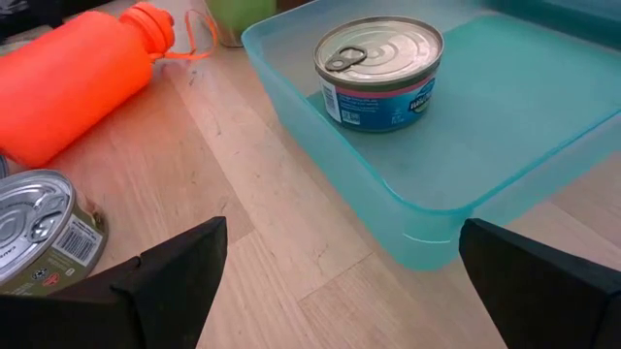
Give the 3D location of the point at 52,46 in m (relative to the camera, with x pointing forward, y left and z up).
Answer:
(0.249, 0.207, 0.105)

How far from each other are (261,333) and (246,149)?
130 millimetres

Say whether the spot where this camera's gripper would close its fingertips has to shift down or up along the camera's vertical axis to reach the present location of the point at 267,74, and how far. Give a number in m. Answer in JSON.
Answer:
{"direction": "up", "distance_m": 0.081}

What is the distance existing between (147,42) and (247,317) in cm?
27.4

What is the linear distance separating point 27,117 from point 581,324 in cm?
32.6

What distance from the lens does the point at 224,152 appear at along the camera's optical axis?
0.237 metres

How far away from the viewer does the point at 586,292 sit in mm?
61

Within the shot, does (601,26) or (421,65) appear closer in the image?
(421,65)

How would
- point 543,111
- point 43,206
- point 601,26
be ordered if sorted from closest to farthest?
point 43,206
point 543,111
point 601,26

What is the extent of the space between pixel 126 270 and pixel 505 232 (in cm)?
9.7

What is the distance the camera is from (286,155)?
224mm

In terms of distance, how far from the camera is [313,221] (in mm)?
184

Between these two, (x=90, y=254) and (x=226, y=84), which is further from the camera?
(x=226, y=84)

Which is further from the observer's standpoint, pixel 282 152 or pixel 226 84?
pixel 226 84

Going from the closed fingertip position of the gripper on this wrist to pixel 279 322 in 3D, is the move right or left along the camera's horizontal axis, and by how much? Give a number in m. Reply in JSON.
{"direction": "left", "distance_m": 0.026}

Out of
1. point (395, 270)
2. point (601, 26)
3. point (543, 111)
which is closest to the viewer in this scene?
point (395, 270)

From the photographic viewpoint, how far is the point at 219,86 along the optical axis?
11.82 inches

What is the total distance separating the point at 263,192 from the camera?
20.5cm

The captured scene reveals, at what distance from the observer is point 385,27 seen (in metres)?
0.223

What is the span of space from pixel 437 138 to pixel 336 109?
0.071 m

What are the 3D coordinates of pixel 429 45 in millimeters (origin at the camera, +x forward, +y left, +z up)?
(204, -76, 86)

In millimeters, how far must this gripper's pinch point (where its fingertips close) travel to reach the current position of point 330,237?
69

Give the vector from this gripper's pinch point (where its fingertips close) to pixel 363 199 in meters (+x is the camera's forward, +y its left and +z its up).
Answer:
(0.042, -0.014, 0.008)

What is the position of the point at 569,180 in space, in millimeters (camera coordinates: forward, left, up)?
(174, -143, -2)

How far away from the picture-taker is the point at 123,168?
0.803 feet

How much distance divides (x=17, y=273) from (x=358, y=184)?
0.564 feet

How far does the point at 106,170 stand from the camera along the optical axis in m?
0.246
